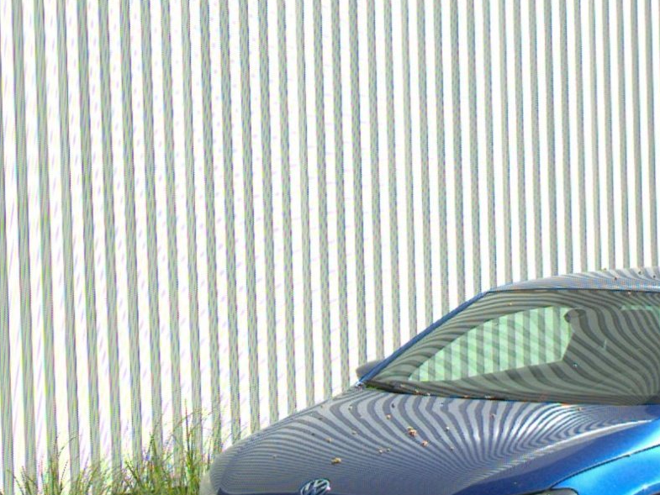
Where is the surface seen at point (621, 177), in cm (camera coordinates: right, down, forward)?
(178, -42, 1773)

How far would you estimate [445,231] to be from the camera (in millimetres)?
16442

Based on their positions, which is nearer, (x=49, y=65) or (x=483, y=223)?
(x=49, y=65)

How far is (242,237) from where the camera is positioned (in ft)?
49.9

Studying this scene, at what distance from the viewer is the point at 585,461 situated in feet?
31.9

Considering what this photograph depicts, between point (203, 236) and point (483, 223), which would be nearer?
point (203, 236)

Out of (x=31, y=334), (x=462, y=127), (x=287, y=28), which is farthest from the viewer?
(x=462, y=127)

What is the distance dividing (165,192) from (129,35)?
82cm

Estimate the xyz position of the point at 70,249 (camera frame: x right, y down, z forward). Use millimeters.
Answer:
(-1290, 8, 14279)

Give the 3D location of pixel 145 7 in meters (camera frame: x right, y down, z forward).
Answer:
(-0.95, -1.22, 14.77)

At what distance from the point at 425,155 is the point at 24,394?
331 cm

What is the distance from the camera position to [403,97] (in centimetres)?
1621

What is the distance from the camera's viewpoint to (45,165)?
14177mm

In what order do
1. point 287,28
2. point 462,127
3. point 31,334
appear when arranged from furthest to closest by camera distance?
point 462,127 > point 287,28 > point 31,334

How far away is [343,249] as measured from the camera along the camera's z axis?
1588 centimetres

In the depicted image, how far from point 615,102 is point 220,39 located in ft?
11.4

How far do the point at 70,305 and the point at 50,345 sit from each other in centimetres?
25

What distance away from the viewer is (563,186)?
1732cm

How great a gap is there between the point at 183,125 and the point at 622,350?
3.56 meters

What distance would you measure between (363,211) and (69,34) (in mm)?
2383

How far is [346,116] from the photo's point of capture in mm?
15853

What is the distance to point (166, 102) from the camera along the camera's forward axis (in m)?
14.8

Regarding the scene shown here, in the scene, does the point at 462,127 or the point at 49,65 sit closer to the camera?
the point at 49,65
